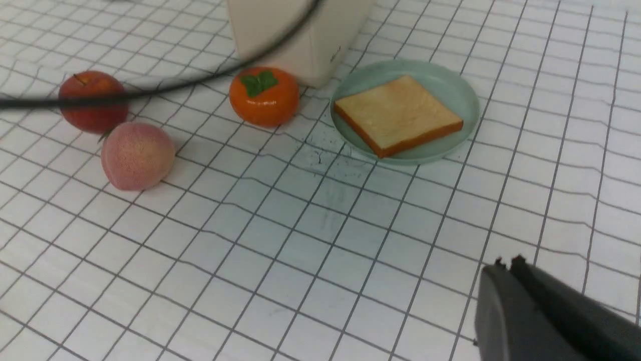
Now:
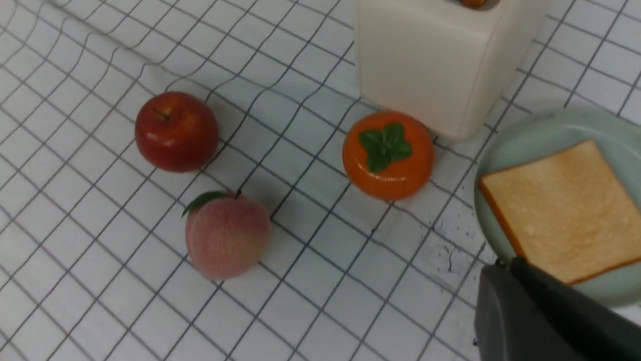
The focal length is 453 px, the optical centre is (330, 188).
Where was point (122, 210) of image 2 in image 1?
[46, 168]
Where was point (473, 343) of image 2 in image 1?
[340, 201]
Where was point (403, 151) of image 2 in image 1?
[272, 83]
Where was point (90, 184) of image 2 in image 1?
[16, 156]
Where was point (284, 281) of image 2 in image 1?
[189, 190]
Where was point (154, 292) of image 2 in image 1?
[75, 215]
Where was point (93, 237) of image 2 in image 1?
[18, 190]
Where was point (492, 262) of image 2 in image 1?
[349, 154]
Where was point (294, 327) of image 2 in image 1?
[198, 217]
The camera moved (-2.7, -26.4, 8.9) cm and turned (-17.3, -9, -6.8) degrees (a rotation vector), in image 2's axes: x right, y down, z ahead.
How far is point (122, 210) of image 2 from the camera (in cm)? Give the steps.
Match in image 1: (46, 168)
Lens distortion: small
Corrected for the turn = (46, 168) rotated by (17.3, 9, 6.8) degrees = (134, 2)
Disparity in y = 2 - 210 = -208 px
Pixels from centre = 2 - 188 = -186 px
Depth = (focal length * move down - pixels from centre * move ahead) / disparity = (453 * (-26.4) - (-186) * 8.9) / (-208) = (-11959.2 - (-1655.4)) / (-208) = -10303.8 / (-208) = 49.5 cm
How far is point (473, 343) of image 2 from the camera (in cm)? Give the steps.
Match in image 1: (340, 201)
Lens distortion: small
Corrected for the turn = (340, 201) rotated by (17.3, 9, 6.8) degrees = (421, 66)
Disparity in y = 66 - 343 = -277 px
Pixels from centre = 66 - 188 = -122 px
Depth = (focal length * move down - pixels from centre * move ahead) / disparity = (453 * (-26.4) - (-122) * 8.9) / (-277) = (-11959.2 - (-1085.8)) / (-277) = -10873.4 / (-277) = 39.3 cm
